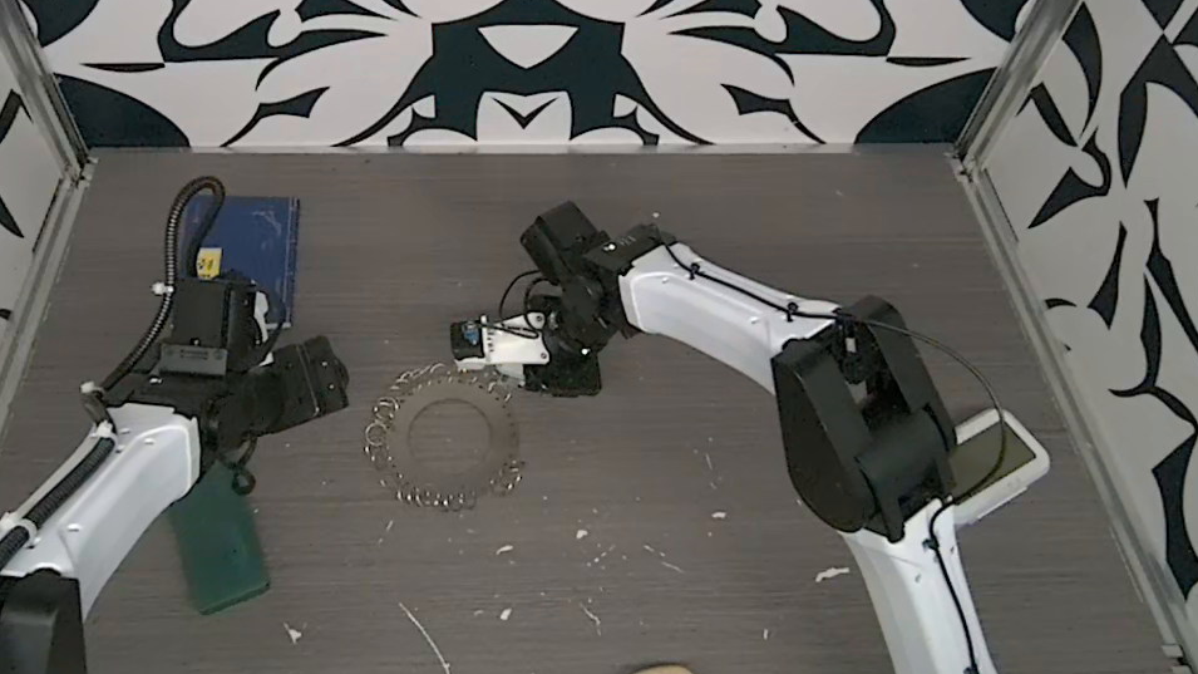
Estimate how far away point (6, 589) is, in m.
0.440
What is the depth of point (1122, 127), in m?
1.005
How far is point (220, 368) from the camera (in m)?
0.698
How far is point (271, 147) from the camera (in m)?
1.242
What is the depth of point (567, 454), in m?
0.965
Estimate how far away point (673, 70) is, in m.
1.181
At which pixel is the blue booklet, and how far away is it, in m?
(256, 232), 1.127 m
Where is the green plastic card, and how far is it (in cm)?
(217, 526), 90.1 cm
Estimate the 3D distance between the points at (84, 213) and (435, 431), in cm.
55.6
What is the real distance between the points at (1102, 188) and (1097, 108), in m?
0.089
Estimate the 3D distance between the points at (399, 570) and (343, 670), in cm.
10.2
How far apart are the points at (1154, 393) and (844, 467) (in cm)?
58.4
